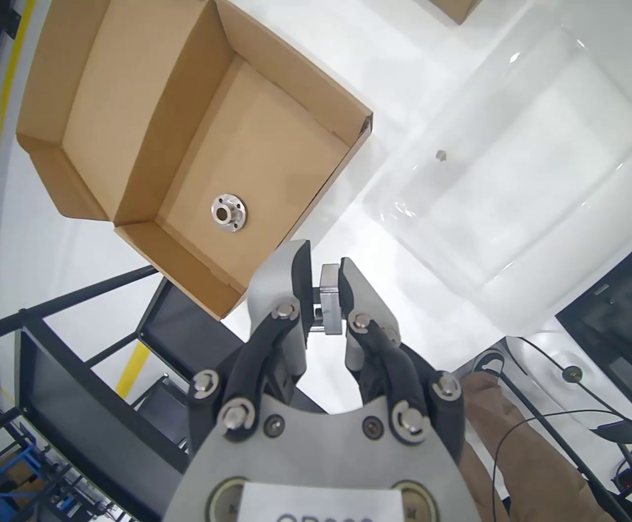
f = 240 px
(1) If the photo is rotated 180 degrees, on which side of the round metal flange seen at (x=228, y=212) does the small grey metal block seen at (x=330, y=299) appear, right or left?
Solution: left
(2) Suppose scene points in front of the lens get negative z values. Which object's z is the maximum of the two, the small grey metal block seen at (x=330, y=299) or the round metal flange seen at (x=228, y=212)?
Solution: the small grey metal block
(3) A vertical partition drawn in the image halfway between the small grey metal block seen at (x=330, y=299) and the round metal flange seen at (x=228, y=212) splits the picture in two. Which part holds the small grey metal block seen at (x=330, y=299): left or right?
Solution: right
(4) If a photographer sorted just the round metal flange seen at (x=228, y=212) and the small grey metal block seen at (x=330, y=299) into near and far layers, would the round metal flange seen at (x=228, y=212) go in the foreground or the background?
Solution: the background
